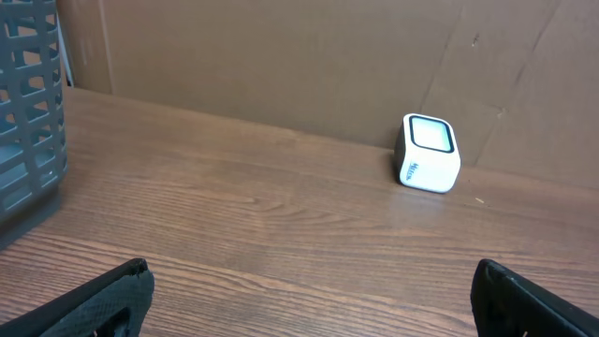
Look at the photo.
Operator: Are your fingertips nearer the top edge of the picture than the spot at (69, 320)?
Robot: Yes.
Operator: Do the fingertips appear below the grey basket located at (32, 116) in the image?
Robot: Yes.
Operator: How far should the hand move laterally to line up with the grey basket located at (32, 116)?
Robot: Left by 23.2 centimeters.
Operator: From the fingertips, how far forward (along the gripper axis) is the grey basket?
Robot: 18.2 centimeters.
